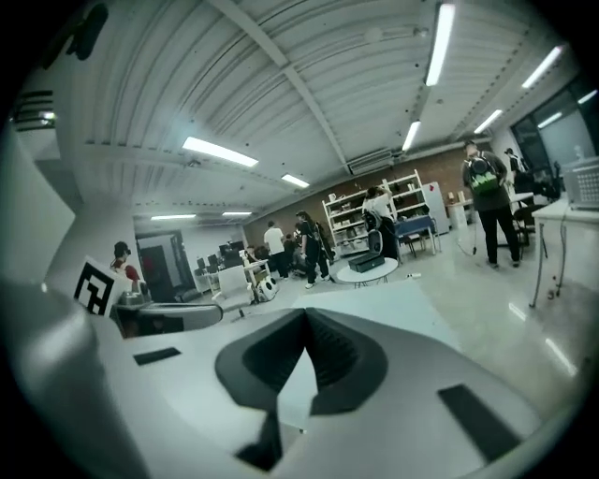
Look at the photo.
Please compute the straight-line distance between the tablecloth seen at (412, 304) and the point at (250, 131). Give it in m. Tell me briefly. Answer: About 2.73 m.
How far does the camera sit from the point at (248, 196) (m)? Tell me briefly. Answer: Maybe 4.51 m.
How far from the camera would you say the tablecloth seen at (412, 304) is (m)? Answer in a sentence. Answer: I'd say 0.47 m.
